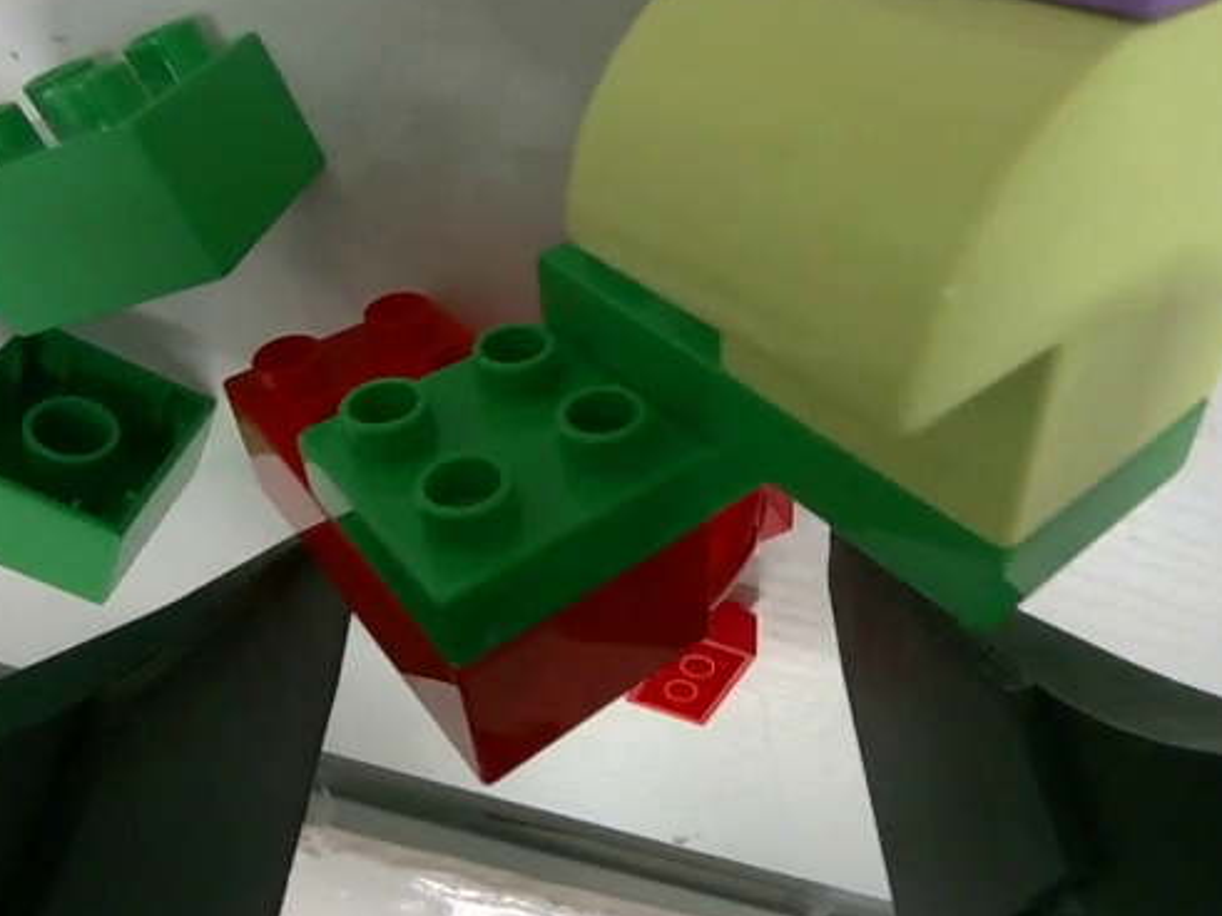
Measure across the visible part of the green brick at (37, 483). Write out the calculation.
Physical size ≈ 3.6 cm
Edge pixels: (4, 564), (93, 348)
Size in pixels = √((93 − 4)² + (564 − 348)²) = 234 px
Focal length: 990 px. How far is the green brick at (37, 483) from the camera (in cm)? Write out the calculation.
Distance from the camera = focal length × physical size ÷ size in pixels = 990 × 3.6 ÷ 234 = 15.2 cm
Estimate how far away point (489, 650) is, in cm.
9.2
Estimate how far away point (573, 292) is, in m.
0.11
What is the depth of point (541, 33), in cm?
12.0
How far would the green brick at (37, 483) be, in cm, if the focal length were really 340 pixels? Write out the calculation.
Distance from the camera = focal length × physical size ÷ size in pixels = 340 × 3.6 ÷ 234 = 5.2 cm
